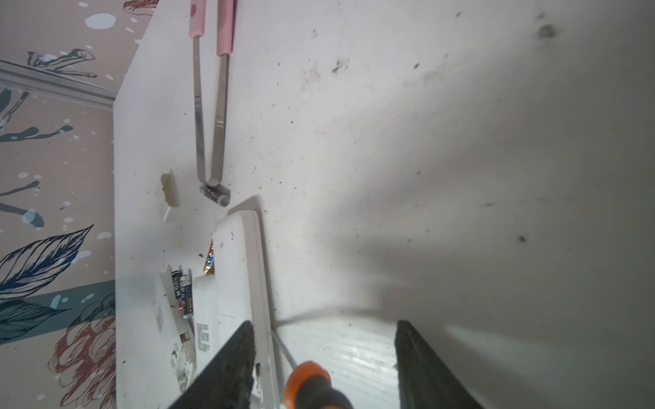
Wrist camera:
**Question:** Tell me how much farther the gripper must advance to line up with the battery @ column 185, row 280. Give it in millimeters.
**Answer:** 130

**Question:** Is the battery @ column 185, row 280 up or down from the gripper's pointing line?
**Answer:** down

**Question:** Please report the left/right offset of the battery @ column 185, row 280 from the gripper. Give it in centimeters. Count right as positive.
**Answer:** -15.4

